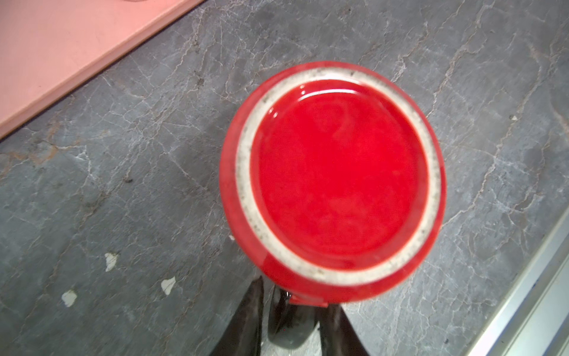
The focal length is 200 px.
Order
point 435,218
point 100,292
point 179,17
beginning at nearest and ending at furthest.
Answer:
point 435,218 → point 100,292 → point 179,17

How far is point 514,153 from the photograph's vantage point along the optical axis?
17.1cm

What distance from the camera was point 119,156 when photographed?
0.472 feet

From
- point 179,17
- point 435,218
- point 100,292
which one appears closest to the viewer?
point 435,218

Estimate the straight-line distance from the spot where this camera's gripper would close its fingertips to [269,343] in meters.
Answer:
0.06

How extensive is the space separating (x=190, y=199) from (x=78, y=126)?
0.319 feet

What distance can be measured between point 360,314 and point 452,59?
22.0 cm

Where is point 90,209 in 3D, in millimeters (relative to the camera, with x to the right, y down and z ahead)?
(-138, 21, 136)

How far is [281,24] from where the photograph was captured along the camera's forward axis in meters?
0.17

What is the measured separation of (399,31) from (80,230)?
29.4 cm

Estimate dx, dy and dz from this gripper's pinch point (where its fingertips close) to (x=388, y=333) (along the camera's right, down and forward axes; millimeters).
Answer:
(68, 51, 43)

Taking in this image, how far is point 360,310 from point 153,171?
174 mm

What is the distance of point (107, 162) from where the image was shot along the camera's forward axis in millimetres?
142

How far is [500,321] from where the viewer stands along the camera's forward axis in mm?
144

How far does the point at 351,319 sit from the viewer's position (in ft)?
0.45

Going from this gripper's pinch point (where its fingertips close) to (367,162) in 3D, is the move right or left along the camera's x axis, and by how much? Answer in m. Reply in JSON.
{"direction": "right", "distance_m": 0.028}

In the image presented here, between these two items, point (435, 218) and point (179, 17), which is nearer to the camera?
point (435, 218)

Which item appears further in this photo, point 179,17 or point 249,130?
point 179,17

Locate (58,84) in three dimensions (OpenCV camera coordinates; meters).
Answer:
(-0.166, -0.061, 0.141)

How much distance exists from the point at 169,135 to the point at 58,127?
7.7 cm

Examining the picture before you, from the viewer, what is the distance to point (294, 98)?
2.79 inches

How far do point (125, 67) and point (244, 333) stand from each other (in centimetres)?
19.6

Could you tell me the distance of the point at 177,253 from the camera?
0.14 meters

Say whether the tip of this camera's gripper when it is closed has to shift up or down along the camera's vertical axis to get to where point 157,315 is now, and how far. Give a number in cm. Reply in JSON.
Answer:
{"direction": "down", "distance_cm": 3.4}

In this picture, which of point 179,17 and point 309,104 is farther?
point 179,17

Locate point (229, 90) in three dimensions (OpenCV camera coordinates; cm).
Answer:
(-5.0, -6.5, 16.0)

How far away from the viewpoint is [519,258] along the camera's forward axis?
154 mm
